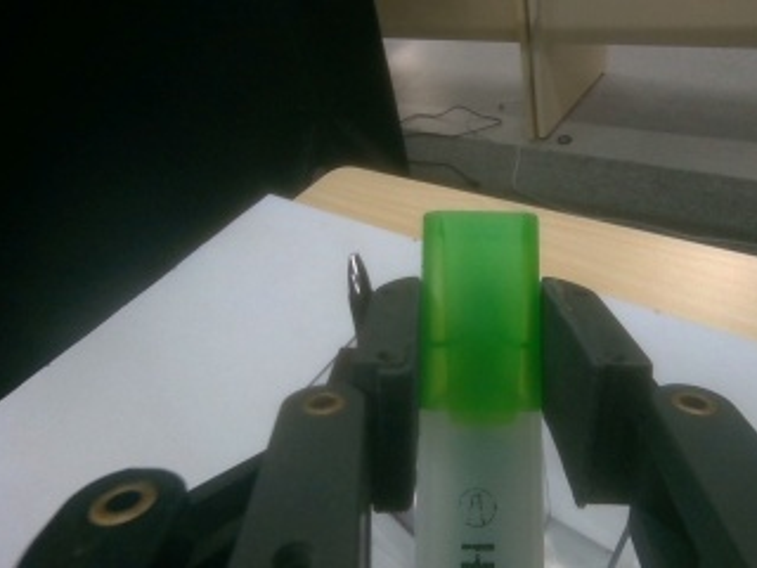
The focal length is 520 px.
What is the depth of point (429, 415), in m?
0.09
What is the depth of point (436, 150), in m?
1.94
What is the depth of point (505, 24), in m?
1.56
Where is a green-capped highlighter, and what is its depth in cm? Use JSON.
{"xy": [479, 512], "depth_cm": 7.9}
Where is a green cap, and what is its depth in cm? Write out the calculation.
Pixel: (481, 244)
Endpoints: (480, 214), (480, 420)
Size in the image = 420 - 214 = 206 px
Physical size ≈ 3.4 cm
Distance = focal length · physical size / size in the image = 520 · 3.4 / 206 = 8.6 cm
